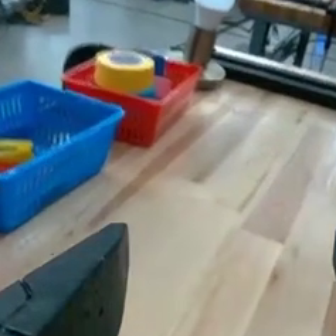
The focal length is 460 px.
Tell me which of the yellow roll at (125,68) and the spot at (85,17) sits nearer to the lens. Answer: The yellow roll at (125,68).
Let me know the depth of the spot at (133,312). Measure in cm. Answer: 29 cm.
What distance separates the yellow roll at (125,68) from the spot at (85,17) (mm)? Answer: 3939 mm.
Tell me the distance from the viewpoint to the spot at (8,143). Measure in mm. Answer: 412 mm.
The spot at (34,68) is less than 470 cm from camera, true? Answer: Yes.
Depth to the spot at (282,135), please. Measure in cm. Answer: 56 cm.
